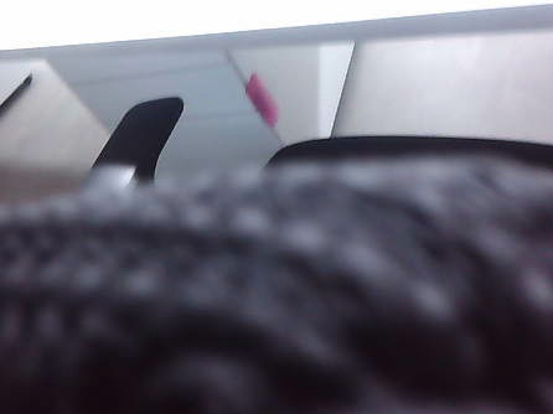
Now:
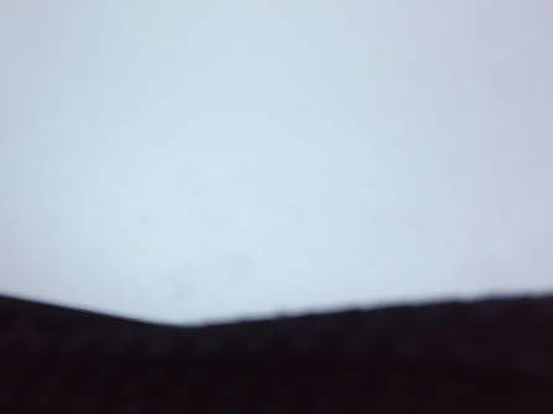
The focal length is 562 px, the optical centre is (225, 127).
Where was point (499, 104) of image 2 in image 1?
out of view
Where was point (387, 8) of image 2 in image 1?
out of view
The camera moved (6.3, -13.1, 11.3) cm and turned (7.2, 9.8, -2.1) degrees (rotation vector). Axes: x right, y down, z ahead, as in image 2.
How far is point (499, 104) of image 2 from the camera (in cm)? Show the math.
Match in image 1: out of view, so can't triangulate
Depth: about 37.4 cm
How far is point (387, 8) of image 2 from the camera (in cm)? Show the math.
Match in image 1: out of view, so can't triangulate
Depth: about 50.6 cm
